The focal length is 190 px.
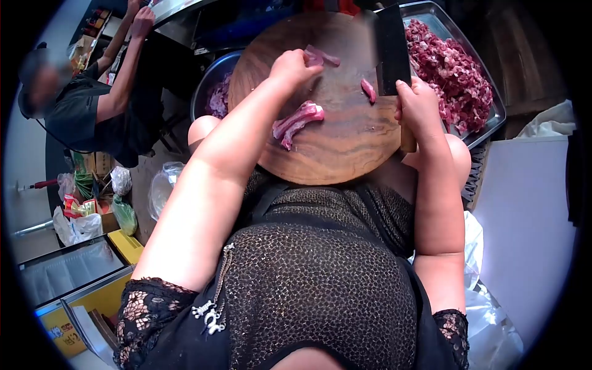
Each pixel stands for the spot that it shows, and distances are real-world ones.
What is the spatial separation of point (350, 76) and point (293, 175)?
0.27 m

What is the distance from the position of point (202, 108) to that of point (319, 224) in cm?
82.8

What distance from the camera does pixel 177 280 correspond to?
128 mm

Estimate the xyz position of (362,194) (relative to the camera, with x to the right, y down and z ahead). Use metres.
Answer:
(0.147, 0.033, 0.386)

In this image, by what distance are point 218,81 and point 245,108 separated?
0.73 metres

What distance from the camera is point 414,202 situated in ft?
0.95

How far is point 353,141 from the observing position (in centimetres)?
38.8

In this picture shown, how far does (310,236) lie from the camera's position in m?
0.22

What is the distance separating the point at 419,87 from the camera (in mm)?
220

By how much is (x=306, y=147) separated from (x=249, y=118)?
17.7 cm

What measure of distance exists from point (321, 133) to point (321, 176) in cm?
9.2

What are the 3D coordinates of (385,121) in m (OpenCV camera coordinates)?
(0.199, -0.125, 0.364)

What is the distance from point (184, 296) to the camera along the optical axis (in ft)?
0.42

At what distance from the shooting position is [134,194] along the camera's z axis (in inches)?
45.11

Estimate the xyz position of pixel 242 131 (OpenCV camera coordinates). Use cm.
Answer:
(-7.0, -6.5, 25.1)

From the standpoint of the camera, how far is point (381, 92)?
0.32 metres

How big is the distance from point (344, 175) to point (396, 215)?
5.49 inches

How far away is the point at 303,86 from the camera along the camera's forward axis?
39.9 cm
